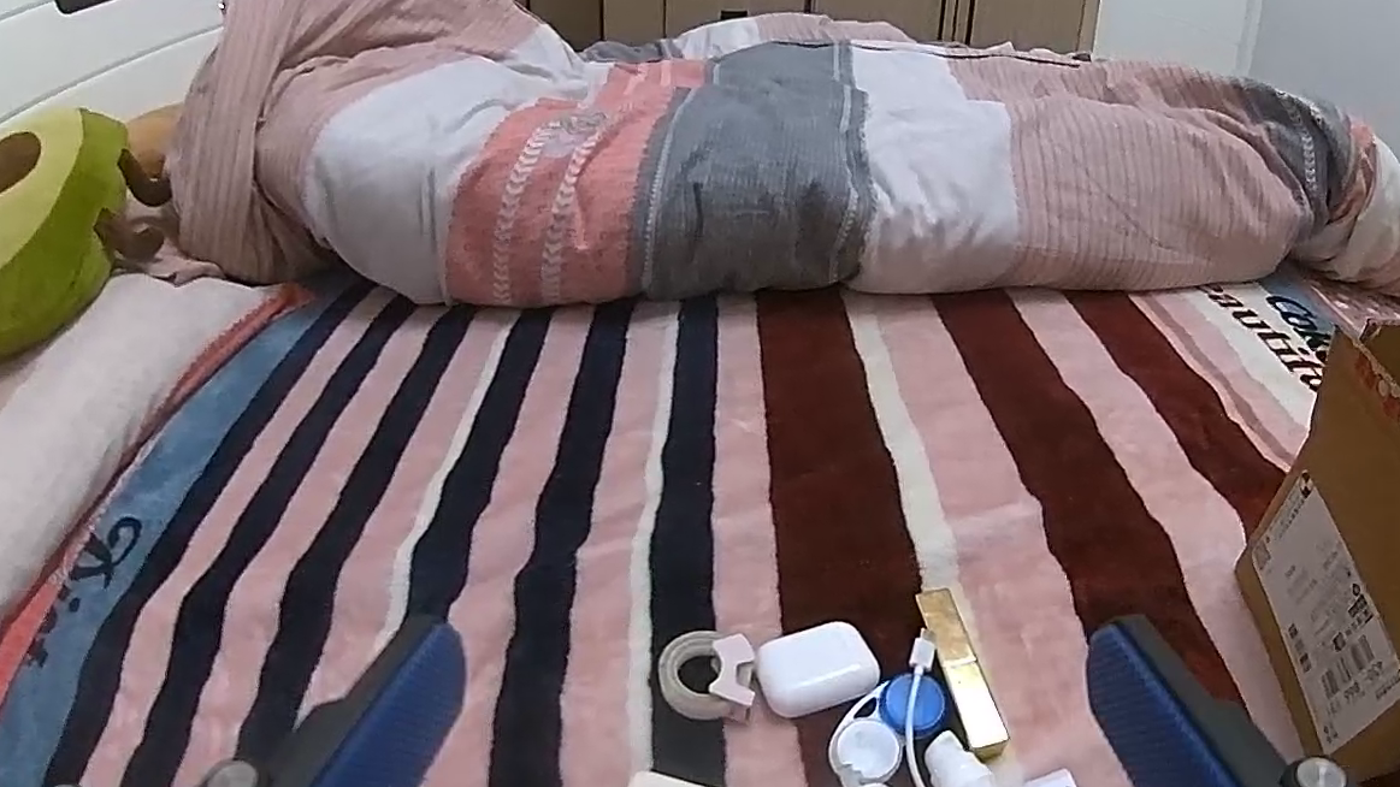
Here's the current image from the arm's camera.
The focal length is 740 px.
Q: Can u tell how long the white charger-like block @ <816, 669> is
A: It measures roughly 5.4 cm.
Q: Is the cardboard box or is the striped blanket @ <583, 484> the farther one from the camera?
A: The striped blanket is further away.
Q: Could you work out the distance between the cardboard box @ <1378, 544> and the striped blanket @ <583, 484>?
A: Somewhere around 42.4 cm.
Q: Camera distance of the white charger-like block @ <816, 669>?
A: The white charger-like block @ <816, 669> sits about 31.9 cm away.
